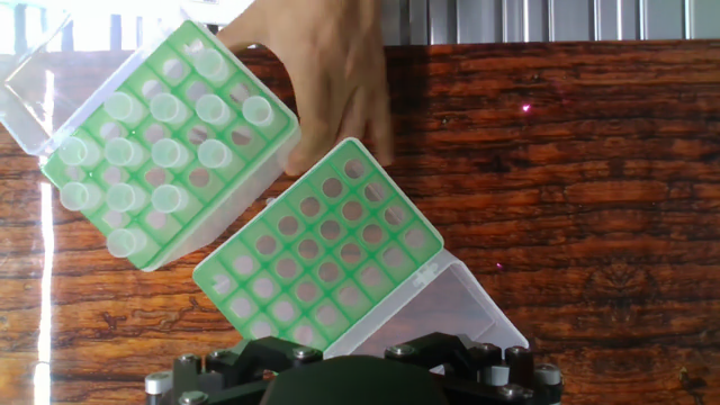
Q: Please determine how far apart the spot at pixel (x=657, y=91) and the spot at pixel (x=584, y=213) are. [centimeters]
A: 12.0cm.
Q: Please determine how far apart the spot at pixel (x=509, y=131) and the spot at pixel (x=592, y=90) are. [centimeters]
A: 7.8cm.
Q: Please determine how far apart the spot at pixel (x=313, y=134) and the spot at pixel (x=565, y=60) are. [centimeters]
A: 23.5cm.
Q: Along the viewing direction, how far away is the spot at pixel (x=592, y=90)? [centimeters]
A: 43.1cm.
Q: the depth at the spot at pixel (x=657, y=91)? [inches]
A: 17.0in.
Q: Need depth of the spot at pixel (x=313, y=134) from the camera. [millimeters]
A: 339mm.
